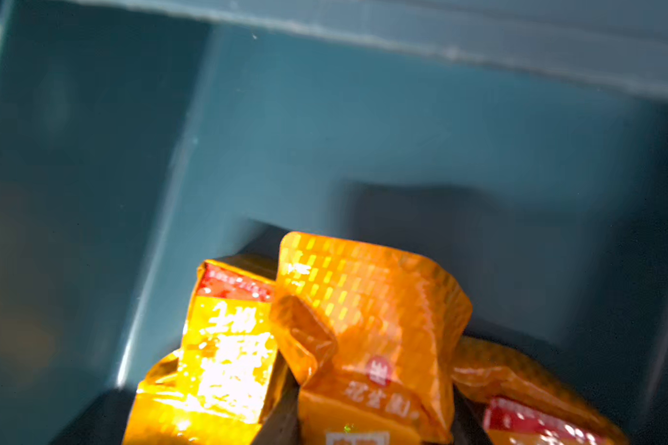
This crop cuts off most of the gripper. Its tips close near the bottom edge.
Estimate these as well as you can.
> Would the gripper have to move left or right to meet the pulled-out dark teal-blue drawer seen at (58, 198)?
Left.
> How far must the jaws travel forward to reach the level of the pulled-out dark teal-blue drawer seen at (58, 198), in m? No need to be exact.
0.03 m.
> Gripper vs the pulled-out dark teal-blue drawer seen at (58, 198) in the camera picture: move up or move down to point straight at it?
Up.
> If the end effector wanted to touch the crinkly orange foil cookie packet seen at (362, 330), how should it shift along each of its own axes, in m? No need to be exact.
0.00 m to the left, 0.03 m up, 0.00 m back.
